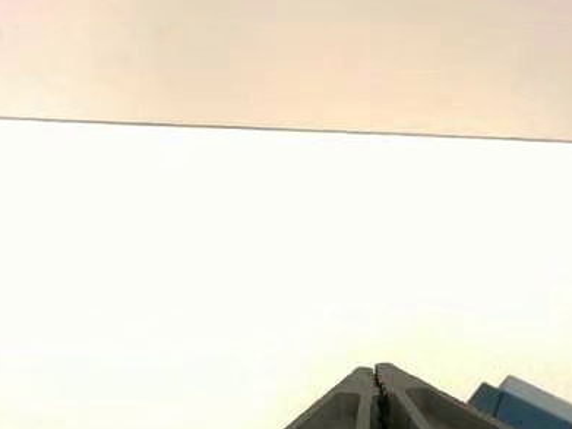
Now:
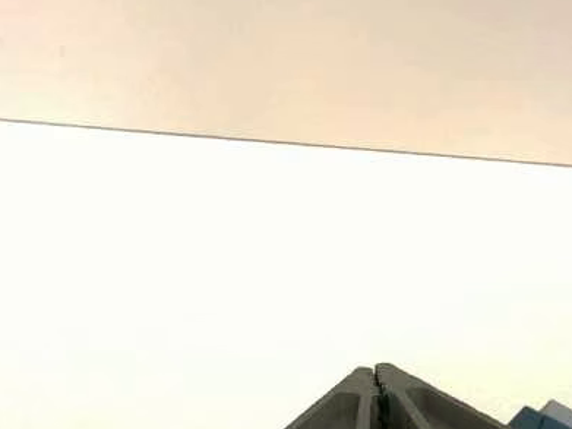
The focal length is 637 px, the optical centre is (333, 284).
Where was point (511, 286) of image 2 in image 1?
[473, 264]
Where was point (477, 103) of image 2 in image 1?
[432, 80]
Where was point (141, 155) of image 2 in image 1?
[92, 148]
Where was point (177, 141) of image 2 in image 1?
[129, 131]
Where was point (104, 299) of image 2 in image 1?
[57, 296]
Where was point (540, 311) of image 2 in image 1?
[503, 287]
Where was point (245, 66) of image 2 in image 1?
[192, 51]
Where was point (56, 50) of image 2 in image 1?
out of view
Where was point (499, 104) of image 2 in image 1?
[454, 81]
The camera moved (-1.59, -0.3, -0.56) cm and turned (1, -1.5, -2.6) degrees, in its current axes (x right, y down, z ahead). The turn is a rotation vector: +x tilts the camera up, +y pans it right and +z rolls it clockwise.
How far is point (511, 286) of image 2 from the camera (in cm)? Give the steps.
Same point in image 1: (473, 264)
Lens distortion: small
Without the rotation = (473, 264) rotated by (-1, 1.5, 2.6) degrees = (491, 282)
Parallax in x = 491 - 511 = -20 px
Pixels from centre = 491 - 333 = 158 px
Depth = (focal length × move right - pixels from centre × move ahead) / parallax = (637 × (-1.59) - 158 × (-0.56)) / (-20) = (-1012.83 - (-88.48)) / (-20) = -924.35 / (-20) = 46.2 cm
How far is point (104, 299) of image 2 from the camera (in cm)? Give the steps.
Same point in image 1: (57, 296)
Lens distortion: small
Without the rotation = (57, 296) rotated by (-1, 1.5, 2.6) degrees = (76, 295)
Parallax in x = 76 - 104 = -28 px
Pixels from centre = 76 - 333 = -257 px
Depth = (focal length × move right - pixels from centre × move ahead) / parallax = (637 × (-1.59) - (-257) × (-0.56)) / (-28) = (-1012.83 - 143.92) / (-28) = -1156.75 / (-28) = 41.3 cm
